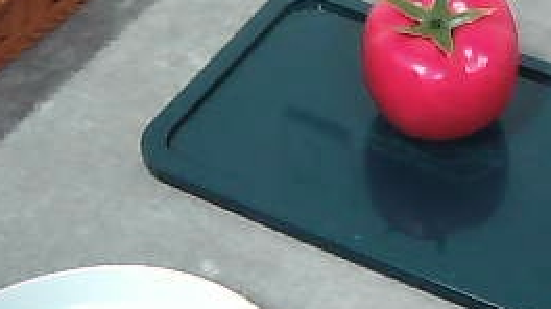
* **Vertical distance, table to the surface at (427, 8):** 3 in
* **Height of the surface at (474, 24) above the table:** 3 in
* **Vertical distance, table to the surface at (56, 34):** 0 in
